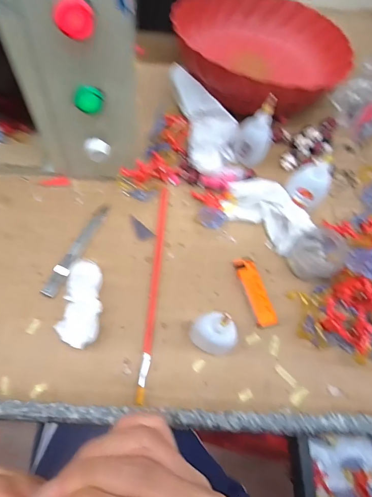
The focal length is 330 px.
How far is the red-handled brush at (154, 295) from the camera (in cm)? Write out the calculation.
Edges: (166, 186), (140, 405)
Actual size across the line of sight ≈ 25.7 cm
Size in the image = √((166 − 140)² + (405 − 186)²) = 221 px
Depth = focal length × actual size / size in the image = 330 × 25.7 / 221 = 38.4 cm
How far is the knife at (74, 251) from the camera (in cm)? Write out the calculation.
Edges: (105, 205), (45, 296)
Actual size across the line of sight ≈ 13.1 cm
Size in the image = √((105 − 45)² + (296 − 205)²) = 109 px
Depth = focal length × actual size / size in the image = 330 × 13.1 / 109 = 39.7 cm
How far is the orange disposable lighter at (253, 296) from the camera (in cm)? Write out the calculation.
Edges: (241, 258), (270, 326)
Actual size across the line of sight ≈ 8.5 cm
Size in the image = √((270 − 241)² + (326 − 258)²) = 74 px
Depth = focal length × actual size / size in the image = 330 × 8.5 / 74 = 37.9 cm
